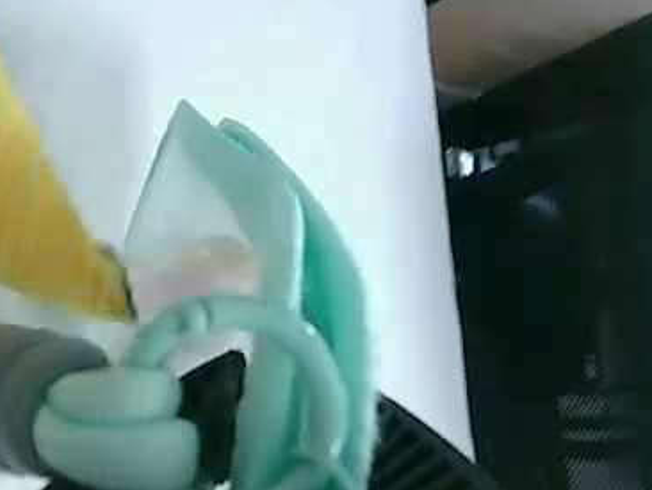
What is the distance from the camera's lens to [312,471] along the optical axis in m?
0.101

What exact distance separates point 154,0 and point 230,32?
1.96 inches

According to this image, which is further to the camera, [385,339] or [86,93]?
[385,339]

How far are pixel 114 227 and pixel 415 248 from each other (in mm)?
238

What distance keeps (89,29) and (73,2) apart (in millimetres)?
12

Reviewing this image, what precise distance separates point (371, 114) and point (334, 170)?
62mm

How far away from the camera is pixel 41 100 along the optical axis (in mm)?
322

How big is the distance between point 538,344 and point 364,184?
0.722 feet

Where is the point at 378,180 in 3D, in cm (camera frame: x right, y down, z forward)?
(3.3, -4.0, 50.2)

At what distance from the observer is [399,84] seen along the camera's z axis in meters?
0.546

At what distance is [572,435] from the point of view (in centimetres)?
57.4

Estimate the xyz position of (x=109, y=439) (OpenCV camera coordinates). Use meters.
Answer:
(-0.025, 0.022, 0.092)

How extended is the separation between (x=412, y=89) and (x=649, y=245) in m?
0.195

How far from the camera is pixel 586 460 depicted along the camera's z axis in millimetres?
562

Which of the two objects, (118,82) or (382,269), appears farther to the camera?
(382,269)

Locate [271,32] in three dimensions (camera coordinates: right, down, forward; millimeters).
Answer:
(-30, -115, 448)

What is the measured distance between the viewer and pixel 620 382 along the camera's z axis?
1.802 ft

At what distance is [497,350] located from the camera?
0.639 m

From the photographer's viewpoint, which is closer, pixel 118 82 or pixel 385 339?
pixel 118 82

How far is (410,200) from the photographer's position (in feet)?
1.730

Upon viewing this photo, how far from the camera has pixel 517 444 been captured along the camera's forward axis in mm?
603
